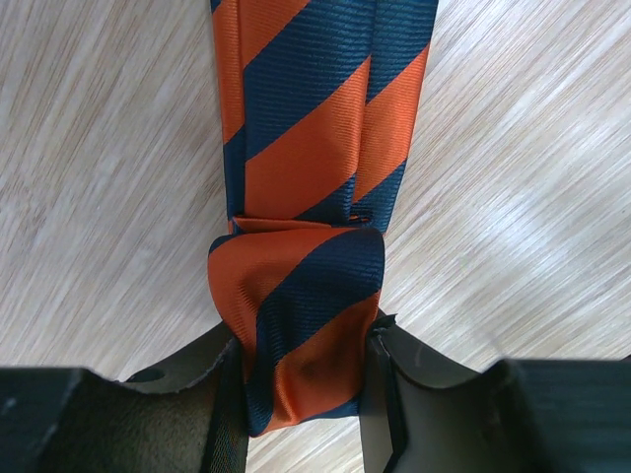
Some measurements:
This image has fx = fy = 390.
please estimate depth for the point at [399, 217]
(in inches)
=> 5.5 inches.
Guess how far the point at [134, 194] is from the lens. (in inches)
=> 4.7 inches.
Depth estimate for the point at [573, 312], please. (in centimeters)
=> 18.6 centimeters.
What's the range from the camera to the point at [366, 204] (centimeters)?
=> 12.8 centimeters.
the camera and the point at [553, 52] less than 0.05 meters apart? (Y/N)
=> N.
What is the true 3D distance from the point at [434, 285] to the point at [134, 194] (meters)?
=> 0.119 meters.
